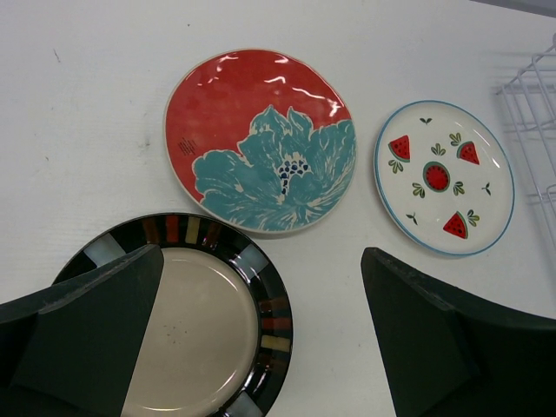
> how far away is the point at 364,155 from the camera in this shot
roughly 420 millimeters
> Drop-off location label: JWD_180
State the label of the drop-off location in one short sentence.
The drop-off location label is JWD_180.
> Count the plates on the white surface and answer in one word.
Three
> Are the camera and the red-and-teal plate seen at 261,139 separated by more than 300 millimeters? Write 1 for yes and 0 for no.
1
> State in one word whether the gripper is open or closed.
Open
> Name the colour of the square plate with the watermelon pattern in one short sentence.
The plate with the watermelon pattern is round rather than square, and it is white with a blue rim.
